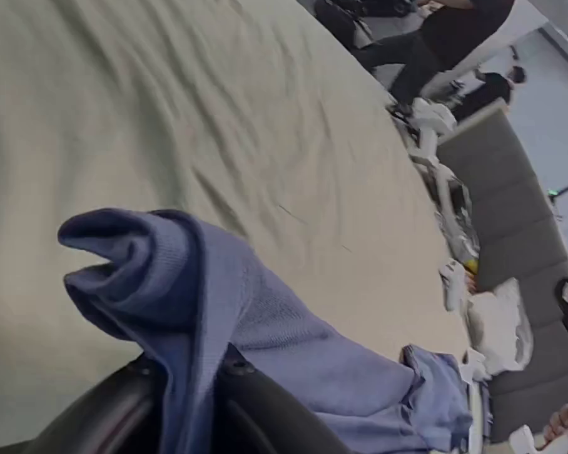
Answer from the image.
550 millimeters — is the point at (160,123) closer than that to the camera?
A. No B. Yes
B.
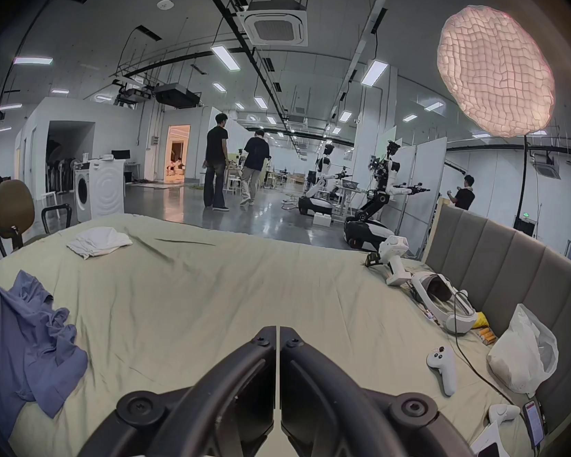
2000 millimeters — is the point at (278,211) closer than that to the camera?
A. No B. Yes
A.
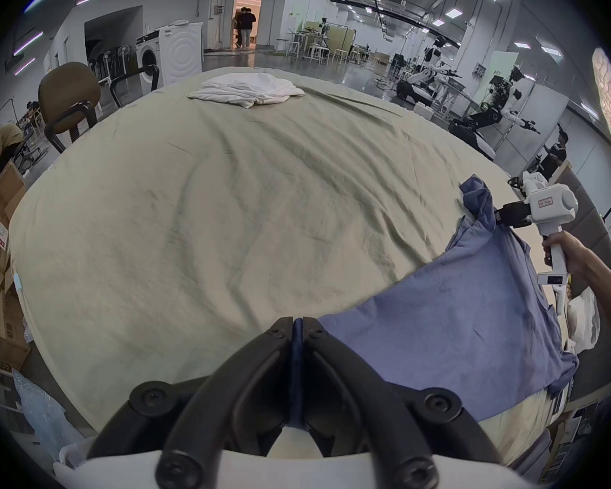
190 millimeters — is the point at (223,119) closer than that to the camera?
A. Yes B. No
B.
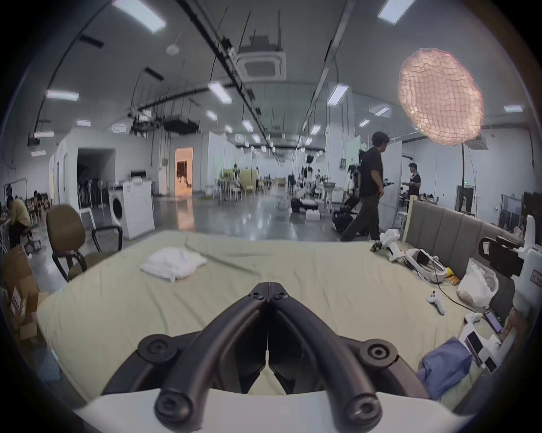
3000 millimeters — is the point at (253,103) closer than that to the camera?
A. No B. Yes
A.
